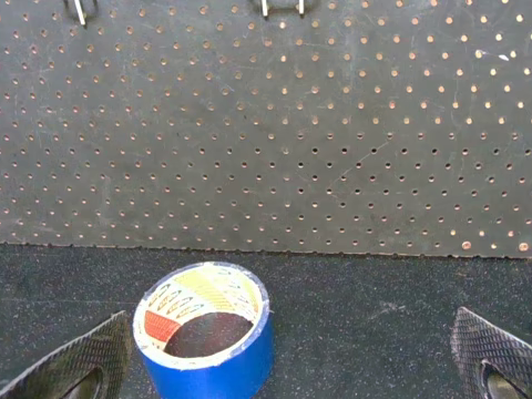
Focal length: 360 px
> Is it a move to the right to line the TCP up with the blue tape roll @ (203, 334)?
no
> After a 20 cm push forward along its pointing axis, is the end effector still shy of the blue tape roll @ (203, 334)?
no
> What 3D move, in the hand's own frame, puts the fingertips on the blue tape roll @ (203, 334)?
left by 7.1 cm; down by 14.9 cm; forward by 12.4 cm
